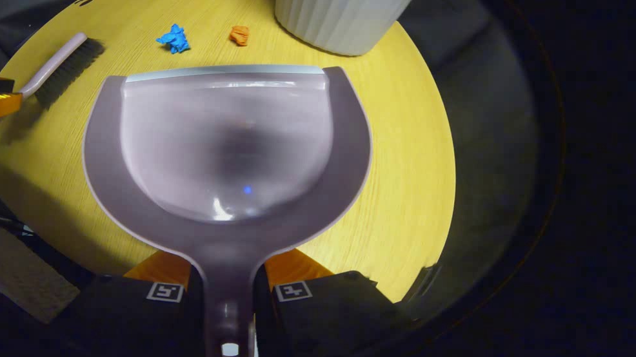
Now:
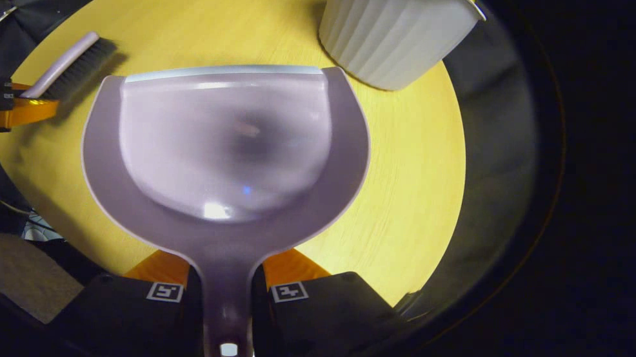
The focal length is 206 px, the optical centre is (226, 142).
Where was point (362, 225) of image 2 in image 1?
hidden
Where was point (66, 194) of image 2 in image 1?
[65, 148]
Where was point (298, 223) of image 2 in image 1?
on the gripper
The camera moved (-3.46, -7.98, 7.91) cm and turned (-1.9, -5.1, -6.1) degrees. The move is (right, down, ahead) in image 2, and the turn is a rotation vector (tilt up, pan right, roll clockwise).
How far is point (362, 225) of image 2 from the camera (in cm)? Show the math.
Same point in image 1: hidden, so can't triangulate
Estimated depth ≈ 13.3 cm
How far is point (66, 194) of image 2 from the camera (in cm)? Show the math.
Same point in image 1: (65, 148)
Lens distortion: too large to triangulate
Estimated depth ≈ 15.5 cm
